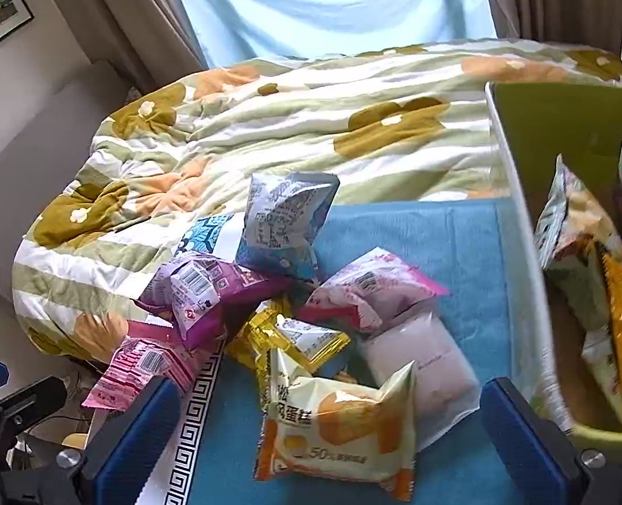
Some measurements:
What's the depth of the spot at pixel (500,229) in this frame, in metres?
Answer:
It's 0.306 metres away.
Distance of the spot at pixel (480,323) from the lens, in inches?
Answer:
About 10.6 inches from the camera.
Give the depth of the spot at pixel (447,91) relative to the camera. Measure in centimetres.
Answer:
It's 76.6 centimetres away.
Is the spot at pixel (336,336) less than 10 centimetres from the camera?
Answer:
no
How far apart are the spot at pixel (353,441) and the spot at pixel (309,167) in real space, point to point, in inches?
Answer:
25.6 inches or so.
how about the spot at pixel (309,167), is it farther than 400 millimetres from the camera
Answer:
yes
